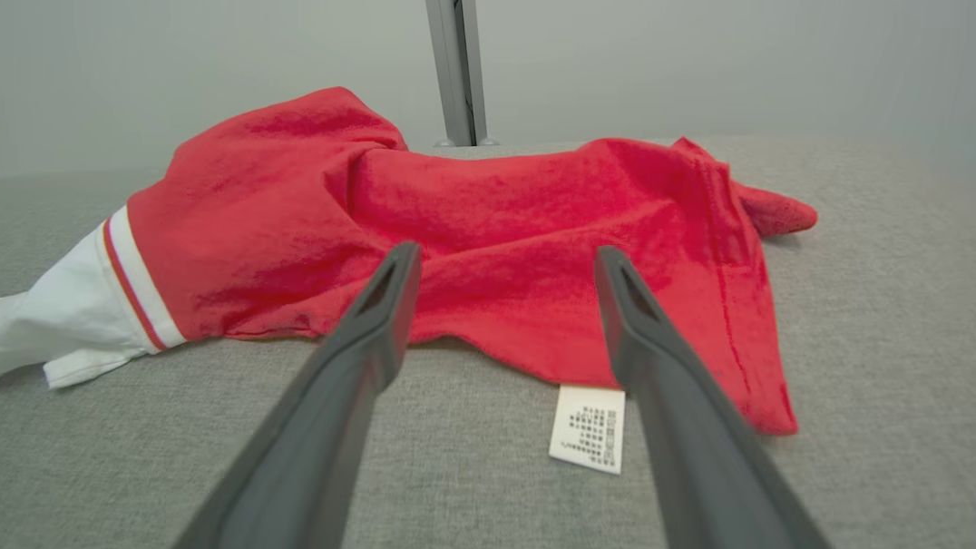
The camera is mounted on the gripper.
Would you say the label is wider than 5.3 cm?
No.
